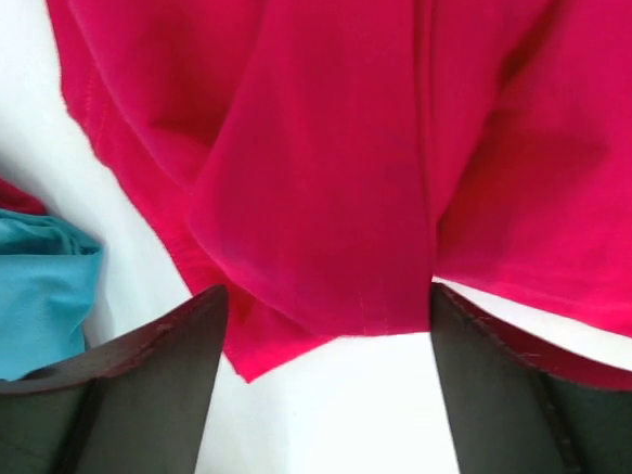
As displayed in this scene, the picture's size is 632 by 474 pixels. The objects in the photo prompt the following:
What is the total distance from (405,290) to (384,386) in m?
0.094

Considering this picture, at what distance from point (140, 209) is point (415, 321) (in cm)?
13.9

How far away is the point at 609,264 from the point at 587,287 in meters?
0.011

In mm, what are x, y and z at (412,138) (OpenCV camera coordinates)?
(28, -29, 124)

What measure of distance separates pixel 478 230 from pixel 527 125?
3.5 cm

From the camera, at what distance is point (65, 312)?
23.9cm

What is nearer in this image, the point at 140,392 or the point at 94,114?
the point at 140,392

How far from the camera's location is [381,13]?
0.116 m

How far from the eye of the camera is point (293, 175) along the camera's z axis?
0.457ft

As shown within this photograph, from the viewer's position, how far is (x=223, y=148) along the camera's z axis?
5.65 inches

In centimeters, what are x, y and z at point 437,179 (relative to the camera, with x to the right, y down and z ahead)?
(3.8, -1.8, 13.2)

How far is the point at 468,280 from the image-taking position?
151 millimetres

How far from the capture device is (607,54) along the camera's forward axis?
0.330ft

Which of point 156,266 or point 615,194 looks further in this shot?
point 156,266

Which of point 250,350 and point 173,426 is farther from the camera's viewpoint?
point 250,350

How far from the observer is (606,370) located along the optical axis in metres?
0.072

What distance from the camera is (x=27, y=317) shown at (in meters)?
0.230

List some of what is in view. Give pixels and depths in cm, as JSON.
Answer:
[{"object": "teal cloth", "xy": [29, 289], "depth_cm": 22.8}]
